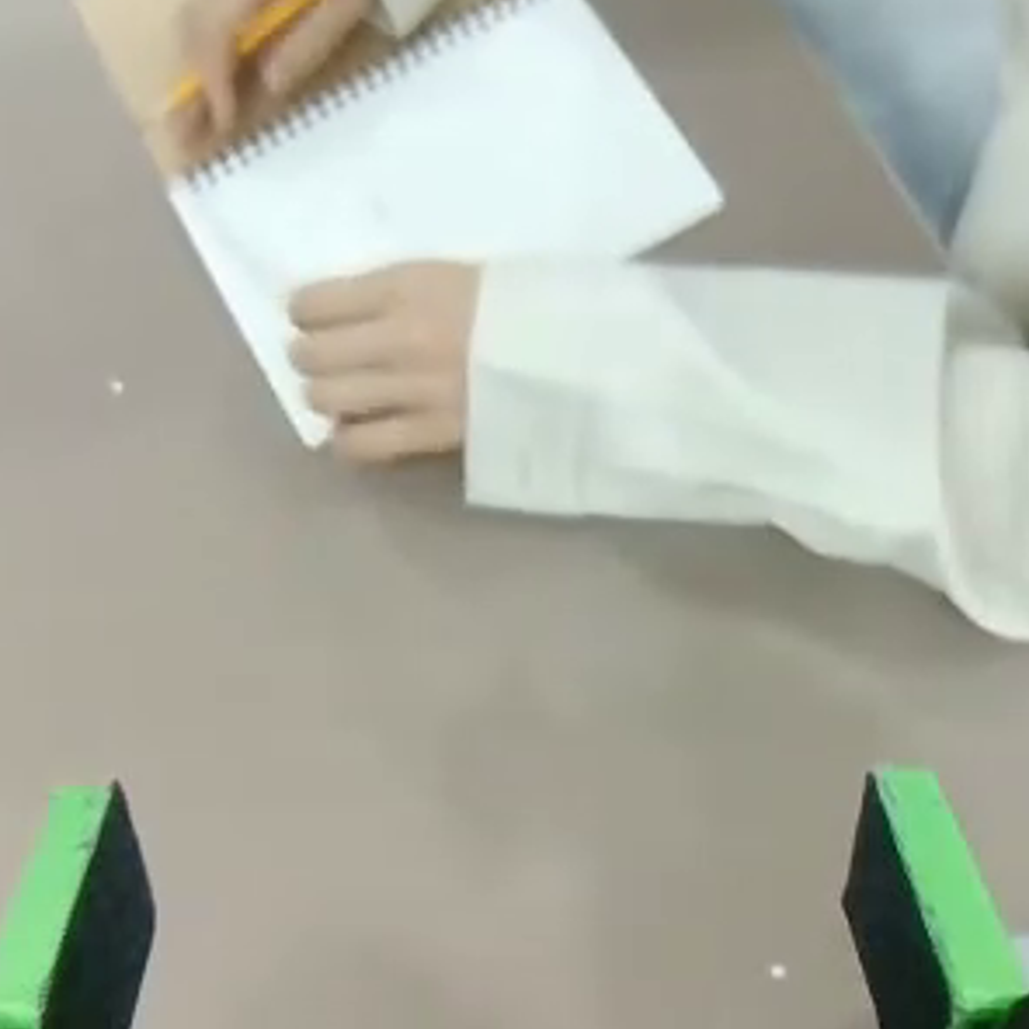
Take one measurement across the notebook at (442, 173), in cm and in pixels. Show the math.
True size ≈ 21.1 cm
Endpoints: (223, 301), (632, 63)
Size in pixels = √((632 - 223)² + (301 - 63)²) = 473 px
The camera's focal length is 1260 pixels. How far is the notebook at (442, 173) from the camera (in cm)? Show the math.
Depth = focal length × true size / size in pixels = 1260 × 21.1 / 473 = 56.2 cm
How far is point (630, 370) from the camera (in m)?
0.453
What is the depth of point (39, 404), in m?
0.530
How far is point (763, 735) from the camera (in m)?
0.496
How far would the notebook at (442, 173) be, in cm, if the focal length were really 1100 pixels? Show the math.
Depth = focal length × true size / size in pixels = 1100 × 21.1 / 473 = 49.1 cm
